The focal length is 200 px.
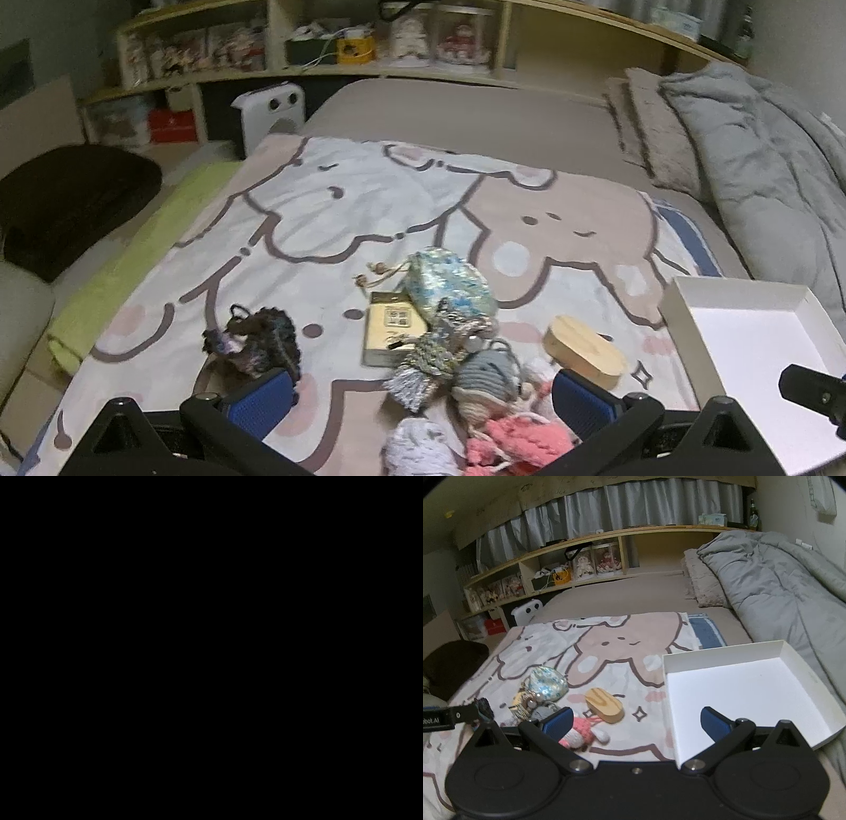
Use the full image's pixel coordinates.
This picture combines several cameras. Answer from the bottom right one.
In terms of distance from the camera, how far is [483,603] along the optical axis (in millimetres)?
1282

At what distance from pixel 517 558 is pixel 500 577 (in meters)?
0.41

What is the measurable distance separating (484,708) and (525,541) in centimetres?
152.1

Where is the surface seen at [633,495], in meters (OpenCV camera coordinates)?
(-0.036, -1.144, 1.021)

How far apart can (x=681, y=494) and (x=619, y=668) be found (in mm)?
1329

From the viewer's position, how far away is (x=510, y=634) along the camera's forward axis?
26.83 inches

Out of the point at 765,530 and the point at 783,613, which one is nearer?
the point at 783,613

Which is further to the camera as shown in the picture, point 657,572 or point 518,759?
point 657,572

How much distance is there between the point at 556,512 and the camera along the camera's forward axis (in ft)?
3.62

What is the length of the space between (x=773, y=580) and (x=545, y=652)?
81.5cm

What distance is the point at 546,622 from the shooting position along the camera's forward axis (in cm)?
76.8

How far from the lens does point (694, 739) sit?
11.62 inches

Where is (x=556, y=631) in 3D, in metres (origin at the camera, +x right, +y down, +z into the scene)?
(-0.301, -0.102, 0.663)

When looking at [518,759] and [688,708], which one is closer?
[518,759]

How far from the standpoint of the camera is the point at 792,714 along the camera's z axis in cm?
28.2

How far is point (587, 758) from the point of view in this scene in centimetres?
28.9

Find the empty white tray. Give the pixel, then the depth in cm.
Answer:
[722, 658], 41.4 cm

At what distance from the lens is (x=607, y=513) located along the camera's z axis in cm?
111.8
